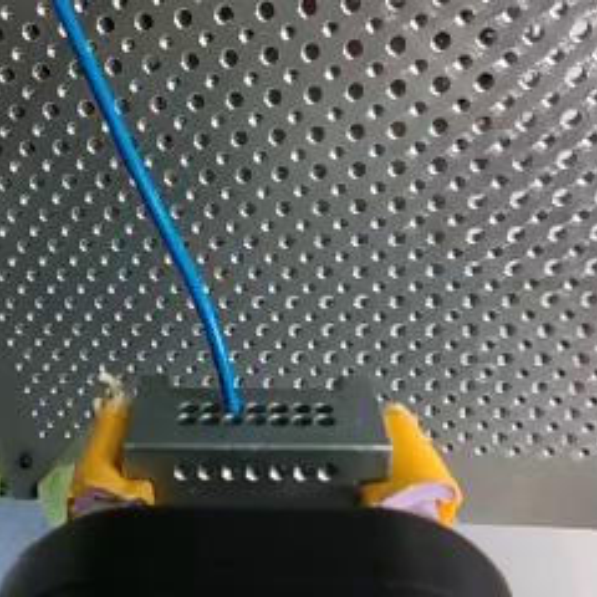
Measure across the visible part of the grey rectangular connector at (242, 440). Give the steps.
Physical size ≈ 4.4 cm
Endpoints: (125, 440), (389, 440)
Size in pixels = 389 - 125 = 264 px
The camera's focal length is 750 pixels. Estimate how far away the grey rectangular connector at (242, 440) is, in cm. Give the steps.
Depth = focal length * physical size / size in pixels = 750 * 4.4 / 264 = 12.5 cm
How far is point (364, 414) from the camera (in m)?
0.131
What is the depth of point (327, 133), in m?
0.379
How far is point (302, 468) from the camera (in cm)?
12.5
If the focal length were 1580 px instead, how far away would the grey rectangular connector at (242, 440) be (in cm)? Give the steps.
Depth = focal length * physical size / size in pixels = 1580 * 4.4 / 264 = 26.3 cm
